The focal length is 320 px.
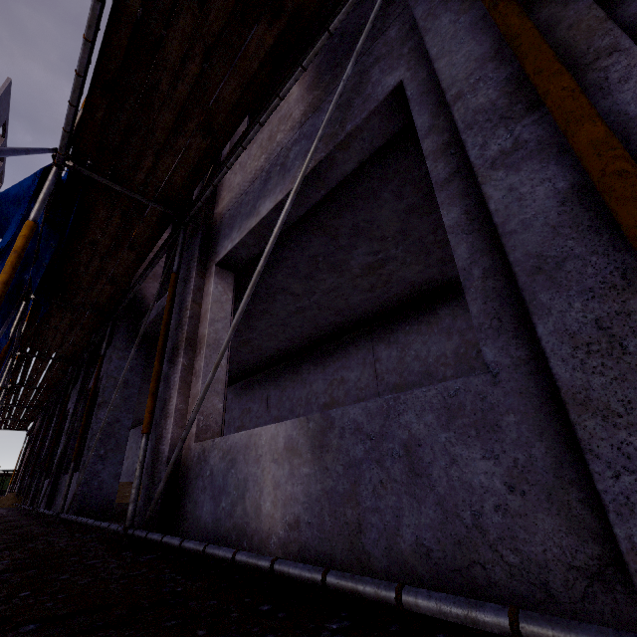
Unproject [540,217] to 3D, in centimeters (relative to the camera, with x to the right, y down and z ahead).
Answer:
(85, -39, 122)

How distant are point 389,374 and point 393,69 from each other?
5.15m

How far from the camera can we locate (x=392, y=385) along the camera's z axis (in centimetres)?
637

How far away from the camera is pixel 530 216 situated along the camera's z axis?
1.25 meters

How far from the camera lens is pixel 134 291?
6148 mm

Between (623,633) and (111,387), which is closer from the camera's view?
(623,633)

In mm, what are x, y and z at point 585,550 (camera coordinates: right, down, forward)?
(834, 725, 994)

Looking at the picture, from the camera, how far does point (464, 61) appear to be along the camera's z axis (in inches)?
68.0

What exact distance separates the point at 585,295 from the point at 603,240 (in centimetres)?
19

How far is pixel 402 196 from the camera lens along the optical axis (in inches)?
155

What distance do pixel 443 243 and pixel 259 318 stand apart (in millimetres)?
3811

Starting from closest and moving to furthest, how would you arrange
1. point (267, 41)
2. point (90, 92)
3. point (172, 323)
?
1. point (267, 41)
2. point (90, 92)
3. point (172, 323)

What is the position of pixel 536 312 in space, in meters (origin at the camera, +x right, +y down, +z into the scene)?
(0.78, -0.02, 1.14)

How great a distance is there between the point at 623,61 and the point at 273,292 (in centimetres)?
503

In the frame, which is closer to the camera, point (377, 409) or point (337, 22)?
point (377, 409)

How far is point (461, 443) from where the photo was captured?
1348 mm

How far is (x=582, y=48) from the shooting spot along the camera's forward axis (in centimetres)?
128

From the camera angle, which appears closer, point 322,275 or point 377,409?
point 377,409

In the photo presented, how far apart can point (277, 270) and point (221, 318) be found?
1.53m

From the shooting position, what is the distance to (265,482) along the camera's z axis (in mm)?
2221

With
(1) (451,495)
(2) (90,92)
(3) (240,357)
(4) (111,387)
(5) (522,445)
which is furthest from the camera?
(3) (240,357)

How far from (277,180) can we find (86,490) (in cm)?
633

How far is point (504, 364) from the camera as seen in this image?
4.30 ft
